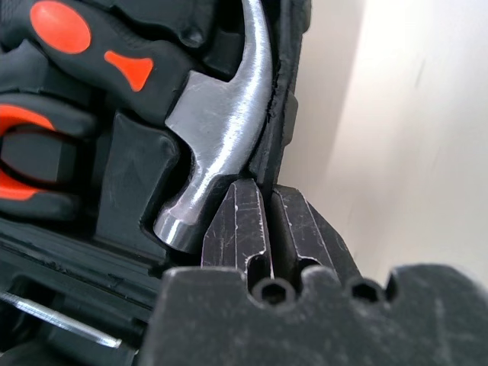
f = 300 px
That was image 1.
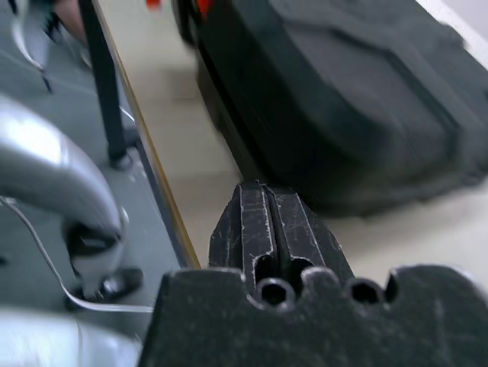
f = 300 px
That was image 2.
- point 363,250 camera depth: 0.142 m
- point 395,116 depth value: 0.112 m
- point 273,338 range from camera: 0.049 m
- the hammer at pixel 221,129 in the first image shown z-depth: 0.098 m
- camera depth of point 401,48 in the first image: 0.125 m
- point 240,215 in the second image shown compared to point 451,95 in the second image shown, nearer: Point 240,215 in the second image shown
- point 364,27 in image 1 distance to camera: 0.131 m
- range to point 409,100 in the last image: 0.122 m
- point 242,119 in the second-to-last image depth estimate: 0.097 m
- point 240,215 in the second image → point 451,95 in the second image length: 0.118 m
